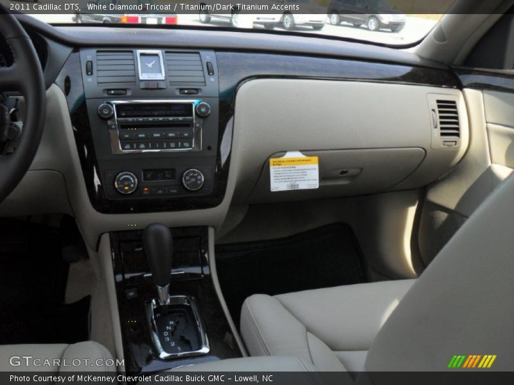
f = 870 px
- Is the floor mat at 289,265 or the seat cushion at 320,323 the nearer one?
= seat cushion
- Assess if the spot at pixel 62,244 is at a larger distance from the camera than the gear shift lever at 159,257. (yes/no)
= Yes
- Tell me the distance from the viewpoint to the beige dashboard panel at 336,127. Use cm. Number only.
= 223.7
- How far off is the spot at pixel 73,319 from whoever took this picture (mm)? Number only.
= 2380
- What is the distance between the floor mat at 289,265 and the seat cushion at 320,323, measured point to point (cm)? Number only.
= 81.3
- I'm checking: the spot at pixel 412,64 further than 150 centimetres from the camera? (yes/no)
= Yes
